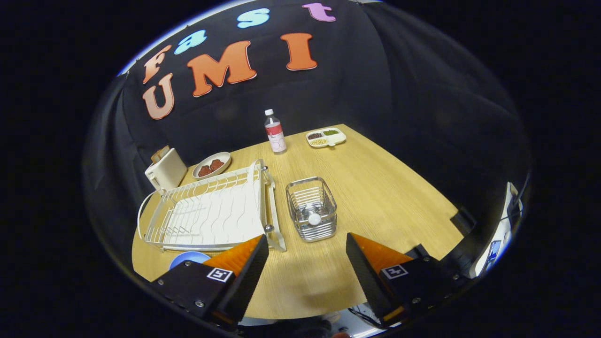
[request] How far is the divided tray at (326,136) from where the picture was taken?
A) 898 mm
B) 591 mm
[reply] B
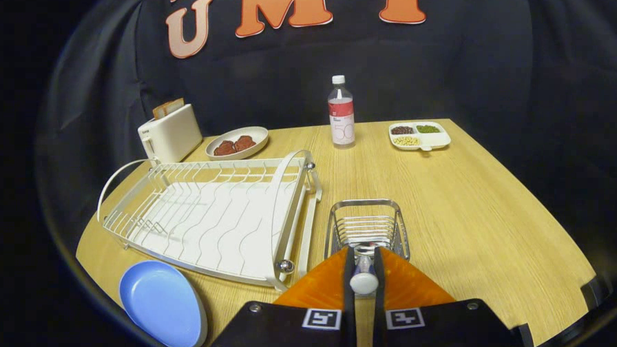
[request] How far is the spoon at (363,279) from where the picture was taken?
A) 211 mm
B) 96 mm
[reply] B
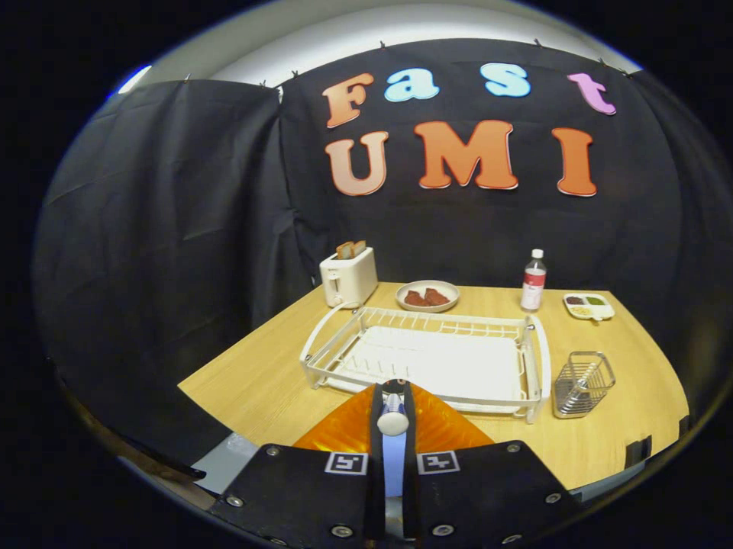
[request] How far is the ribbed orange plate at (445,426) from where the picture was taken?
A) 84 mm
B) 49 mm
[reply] A
